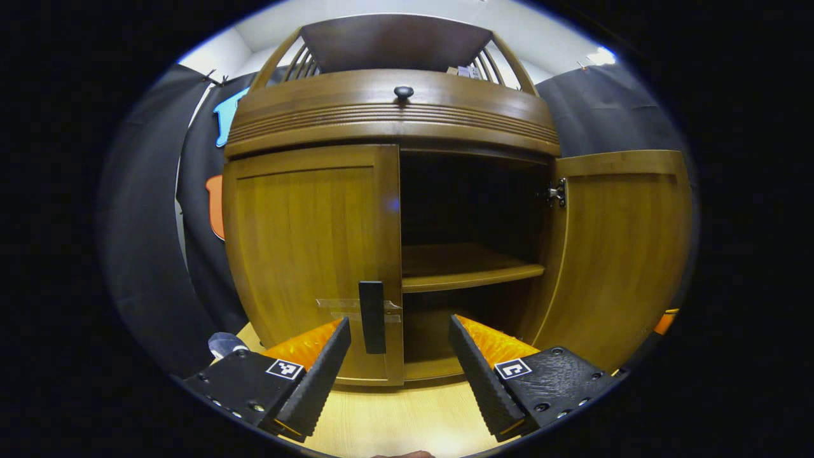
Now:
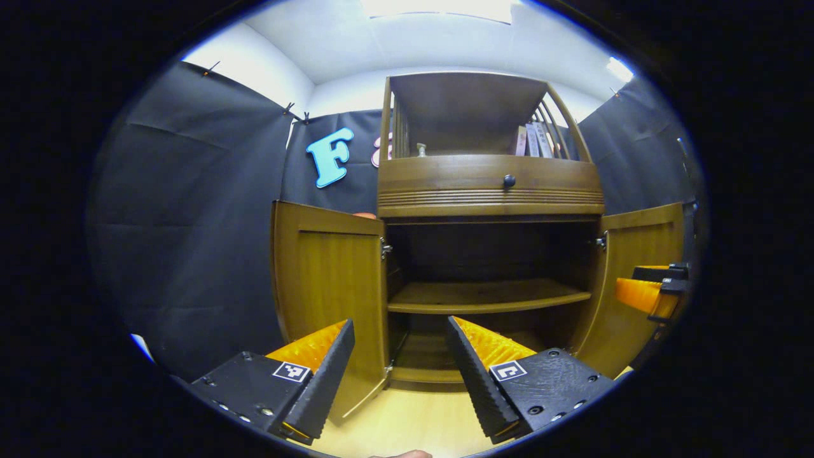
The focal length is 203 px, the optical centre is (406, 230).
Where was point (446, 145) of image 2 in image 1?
hidden
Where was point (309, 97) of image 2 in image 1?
[240, 64]
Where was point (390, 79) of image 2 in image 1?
[304, 24]
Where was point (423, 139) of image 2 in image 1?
hidden
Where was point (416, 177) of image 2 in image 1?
[272, 103]
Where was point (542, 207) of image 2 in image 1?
[459, 130]
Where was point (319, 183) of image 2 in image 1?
[219, 142]
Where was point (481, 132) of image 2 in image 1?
hidden
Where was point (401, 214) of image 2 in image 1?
[244, 151]
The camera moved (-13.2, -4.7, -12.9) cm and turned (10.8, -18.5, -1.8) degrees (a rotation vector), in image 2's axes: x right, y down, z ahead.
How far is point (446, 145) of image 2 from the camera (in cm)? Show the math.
Same point in image 1: hidden, so can't triangulate
Estimated depth: about 80.6 cm
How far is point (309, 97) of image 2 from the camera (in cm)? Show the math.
Same point in image 1: (240, 64)
Lens distortion: too large to triangulate
Estimated depth: about 136.6 cm
